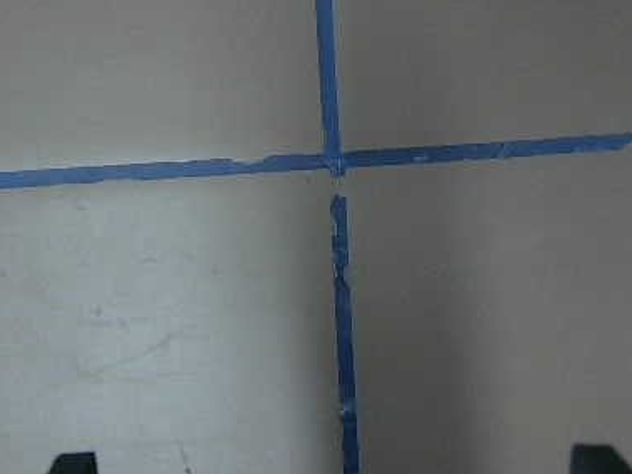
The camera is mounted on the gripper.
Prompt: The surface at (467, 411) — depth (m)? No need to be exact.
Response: 0.50 meters

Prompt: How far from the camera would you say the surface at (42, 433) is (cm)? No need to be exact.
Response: 48 centimeters

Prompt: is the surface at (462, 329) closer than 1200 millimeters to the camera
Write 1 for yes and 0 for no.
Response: 1

